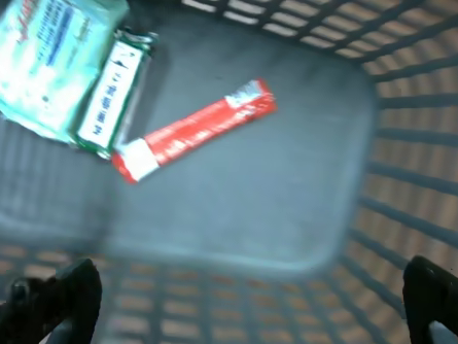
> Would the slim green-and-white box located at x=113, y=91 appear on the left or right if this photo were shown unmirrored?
left
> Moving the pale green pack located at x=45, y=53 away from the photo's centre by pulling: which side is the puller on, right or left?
left
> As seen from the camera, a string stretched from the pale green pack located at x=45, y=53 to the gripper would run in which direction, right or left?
right
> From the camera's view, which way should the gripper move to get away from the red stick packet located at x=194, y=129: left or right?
right
